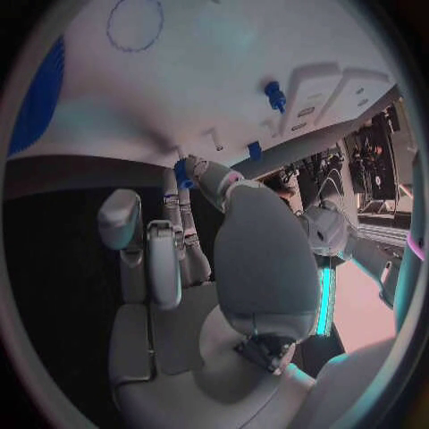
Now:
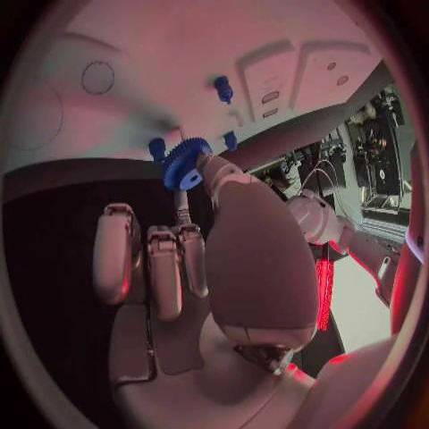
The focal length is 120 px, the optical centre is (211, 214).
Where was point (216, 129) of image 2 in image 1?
[245, 138]
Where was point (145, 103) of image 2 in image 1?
[188, 89]
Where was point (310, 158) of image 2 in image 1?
[311, 167]
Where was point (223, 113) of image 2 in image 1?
[257, 123]
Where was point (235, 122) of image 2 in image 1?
[264, 133]
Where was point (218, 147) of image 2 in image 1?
[239, 157]
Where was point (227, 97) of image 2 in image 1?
[280, 106]
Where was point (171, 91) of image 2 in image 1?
[223, 83]
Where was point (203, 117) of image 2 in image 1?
[239, 123]
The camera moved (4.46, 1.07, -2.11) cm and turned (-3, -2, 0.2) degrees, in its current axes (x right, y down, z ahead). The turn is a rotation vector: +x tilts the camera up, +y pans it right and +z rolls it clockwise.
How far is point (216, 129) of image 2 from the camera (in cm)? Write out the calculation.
Same point in image 1: (245, 138)
Lens distortion: too large to triangulate
Depth by eye ≈ 16.7 cm
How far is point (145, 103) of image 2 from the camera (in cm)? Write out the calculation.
Same point in image 1: (188, 89)
Lens distortion: too large to triangulate
Depth by eye ≈ 7.9 cm
